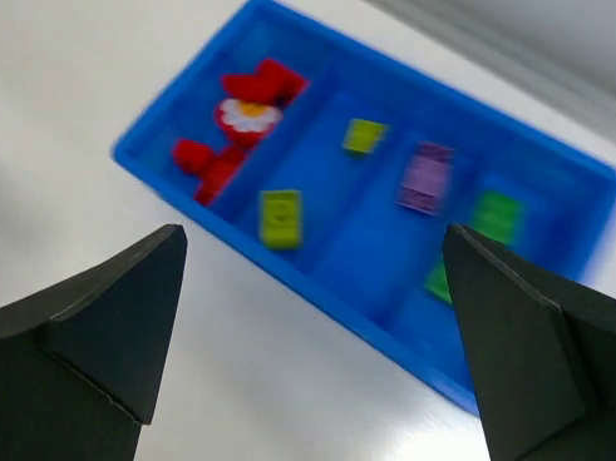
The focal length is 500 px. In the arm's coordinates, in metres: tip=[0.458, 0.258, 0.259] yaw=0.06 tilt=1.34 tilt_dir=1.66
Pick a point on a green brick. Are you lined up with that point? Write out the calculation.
Green brick: pixel (281, 207)
Spot straight below the gripper: (352, 352)
Offset right in the picture ~ -0.055 m
Offset up in the picture ~ 0.116 m
Picture right, in the arm's axes = (cos(yaw), sin(yaw)) = (cos(0.06), sin(0.06)) = (0.998, 0.060)
Picture up, in the arm's axes = (-sin(yaw), cos(yaw)) = (-0.060, 0.998)
Move = offset right * picture right + offset up * picture up = -0.055 * (0.998, 0.060) + 0.116 * (-0.060, 0.998) = (-0.062, 0.112) m
Target = tip + move = (0.458, 0.258) + (-0.062, 0.112) = (0.396, 0.370) m
Length of the move = sqrt((-0.062)**2 + 0.112**2) = 0.128 m
Lined up (within 0.02 m)? 0.128 >= 0.02, so no
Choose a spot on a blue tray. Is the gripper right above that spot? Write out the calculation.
Blue tray: pixel (368, 253)
Spot straight below the gripper: (352, 352)
Offset right in the picture ~ 0.017 m
Offset up in the picture ~ 0.078 m
Picture right, in the arm's axes = (cos(yaw), sin(yaw)) = (cos(0.06), sin(0.06)) = (0.998, 0.060)
Picture up, in the arm's axes = (-sin(yaw), cos(yaw)) = (-0.060, 0.998)
Move = offset right * picture right + offset up * picture up = 0.017 * (0.998, 0.060) + 0.078 * (-0.060, 0.998) = (0.012, 0.079) m
Target = tip + move = (0.458, 0.258) + (0.012, 0.079) = (0.470, 0.337) m
Length of the move = sqrt(0.012**2 + 0.079**2) = 0.080 m
Lined up (within 0.02 m)? 0.080 >= 0.02, so no
